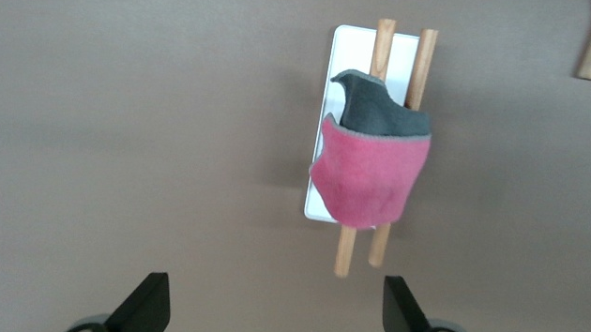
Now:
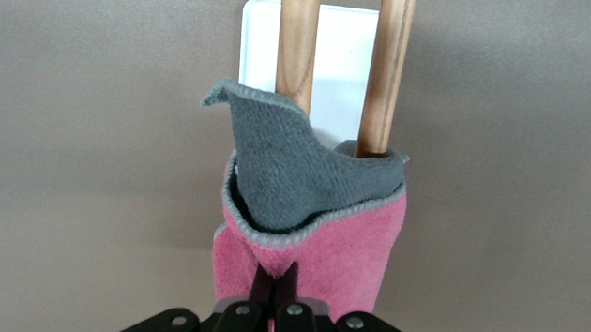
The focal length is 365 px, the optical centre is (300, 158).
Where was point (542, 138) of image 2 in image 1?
[515, 121]
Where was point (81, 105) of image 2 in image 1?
[228, 83]
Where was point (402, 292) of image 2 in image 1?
[419, 224]
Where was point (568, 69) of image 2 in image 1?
[531, 78]
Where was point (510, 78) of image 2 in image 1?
[494, 81]
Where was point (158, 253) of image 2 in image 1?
[259, 184]
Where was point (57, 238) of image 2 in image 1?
[197, 169]
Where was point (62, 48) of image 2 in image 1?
[223, 48]
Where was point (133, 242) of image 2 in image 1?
[245, 175]
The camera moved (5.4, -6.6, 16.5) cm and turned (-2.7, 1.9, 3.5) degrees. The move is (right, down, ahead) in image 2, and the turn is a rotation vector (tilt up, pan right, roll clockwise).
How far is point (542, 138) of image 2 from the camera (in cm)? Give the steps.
Same point in image 1: (515, 121)
Lens distortion: small
Without the rotation = (515, 121) rotated by (2.7, -1.9, -3.5) degrees = (497, 92)
Disparity in y = 92 - 138 = -46 px
Pixels from centre = 92 - 158 = -66 px
Depth = (focal length * move down - pixels from centre * move ahead) / disparity = (365 * (-6.6) - (-66) * 16.5) / (-46) = (-2409 - (-1089)) / (-46) = -1320 / (-46) = 28.7 cm
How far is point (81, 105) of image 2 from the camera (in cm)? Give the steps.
Same point in image 1: (228, 83)
Lens distortion: small
Without the rotation = (228, 83) rotated by (2.7, -1.9, -3.5) degrees = (209, 69)
Disparity in x = 209 - 81 = 128 px
Pixels from centre = 209 - 300 = -91 px
Depth = (focal length * move right - pixels from centre * move ahead) / disparity = (365 * 5.4 - (-91) * 16.5) / 128 = (1971 - (-1501.5)) / 128 = 3472.5 / 128 = 27.1 cm
